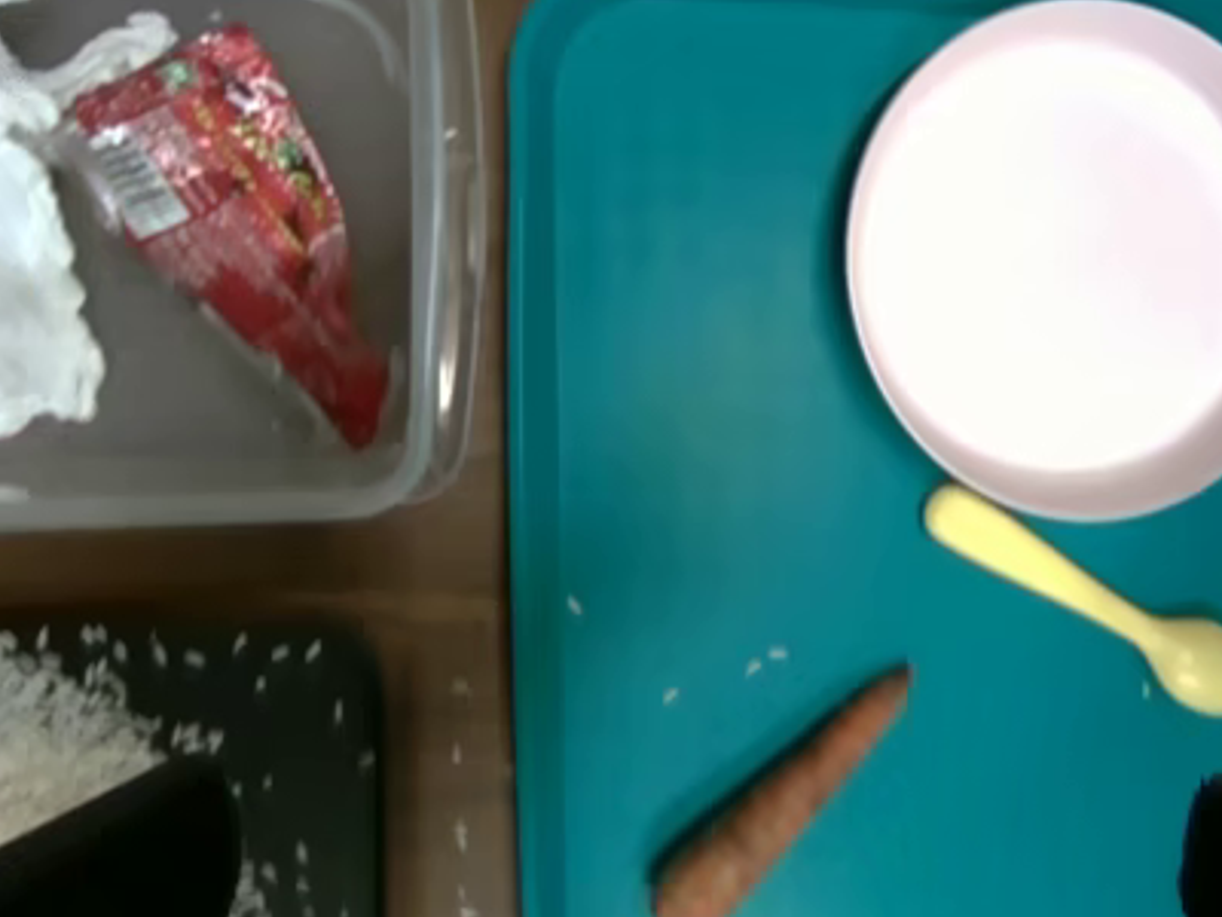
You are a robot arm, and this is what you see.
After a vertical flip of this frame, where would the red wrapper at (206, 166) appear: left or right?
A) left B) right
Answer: A
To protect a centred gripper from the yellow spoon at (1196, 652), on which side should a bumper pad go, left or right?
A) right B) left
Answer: A
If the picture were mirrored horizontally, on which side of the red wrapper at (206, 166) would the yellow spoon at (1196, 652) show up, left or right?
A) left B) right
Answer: A
